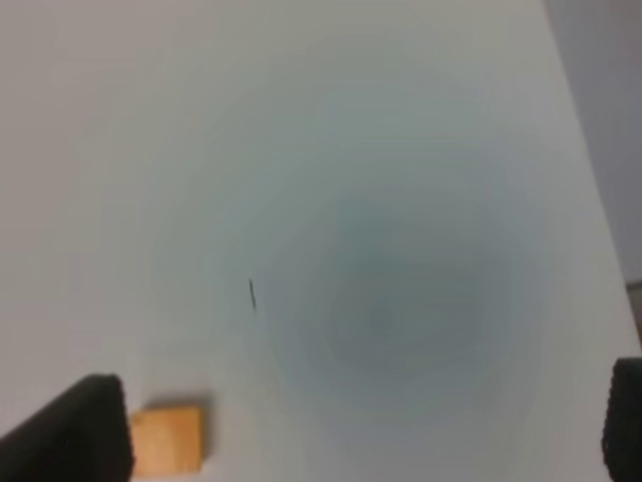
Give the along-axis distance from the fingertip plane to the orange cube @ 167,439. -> 209 mm
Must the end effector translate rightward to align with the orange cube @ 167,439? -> no
